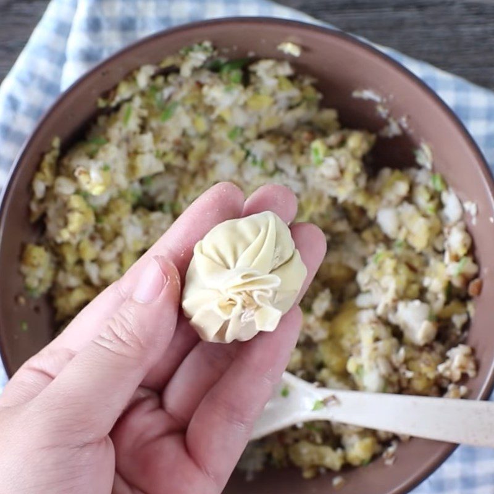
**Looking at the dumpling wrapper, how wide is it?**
Around 3.6cm.

